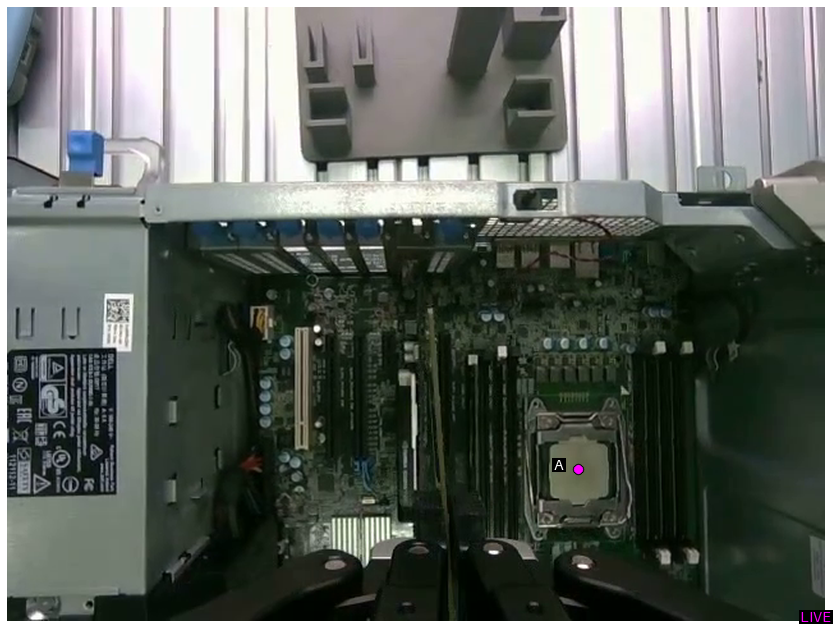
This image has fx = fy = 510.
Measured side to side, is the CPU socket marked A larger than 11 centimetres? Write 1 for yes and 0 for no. 0
